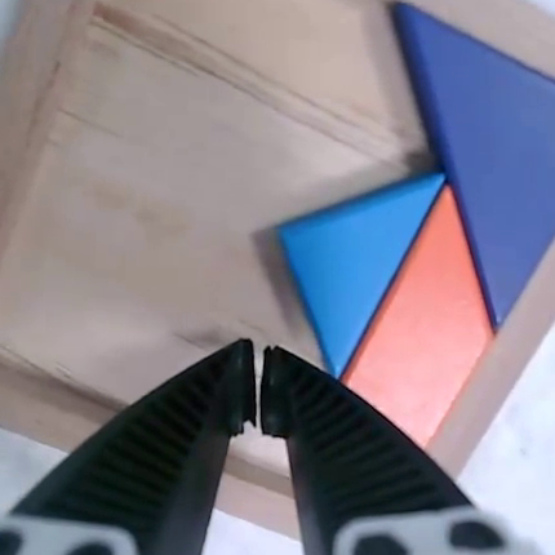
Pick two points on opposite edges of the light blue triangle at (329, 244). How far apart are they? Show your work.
True size ≈ 2.3 cm
Endpoints: (289, 223), (393, 278)
Apparent size = √((393 − 289)² + (278 − 223)²) = 118 px
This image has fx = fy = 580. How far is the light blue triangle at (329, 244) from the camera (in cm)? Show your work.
Depth = focal length × true size ÷ apparent size = 580 × 2.3 ÷ 118 = 11.3 cm
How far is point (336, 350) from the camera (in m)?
0.12
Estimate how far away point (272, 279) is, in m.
0.12
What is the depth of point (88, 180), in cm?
11.8
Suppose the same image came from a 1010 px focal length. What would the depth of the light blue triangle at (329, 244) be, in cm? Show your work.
Depth = focal length × true size ÷ apparent size = 1010 × 2.3 ÷ 118 = 19.7 cm
